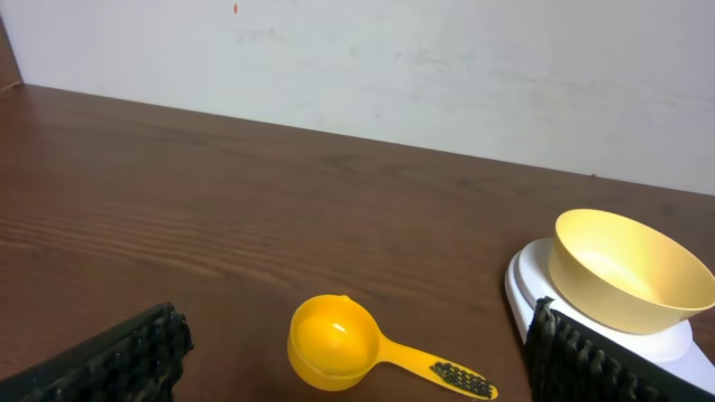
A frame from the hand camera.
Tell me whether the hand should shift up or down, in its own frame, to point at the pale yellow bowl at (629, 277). To aim directly at the pale yellow bowl at (629, 277), the end effector must shift, in its own frame, down.
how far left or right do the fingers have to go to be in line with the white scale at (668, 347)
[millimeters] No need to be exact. Around 242 mm right.
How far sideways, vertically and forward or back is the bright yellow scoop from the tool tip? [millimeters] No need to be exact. Approximately 15 mm left, 140 mm down and 122 mm forward.
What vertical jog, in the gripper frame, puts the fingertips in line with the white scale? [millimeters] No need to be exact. Shift 154 mm down to line up.
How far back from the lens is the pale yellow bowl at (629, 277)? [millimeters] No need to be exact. I'd say 329 mm.
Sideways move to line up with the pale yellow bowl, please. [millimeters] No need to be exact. Probably 247 mm right.
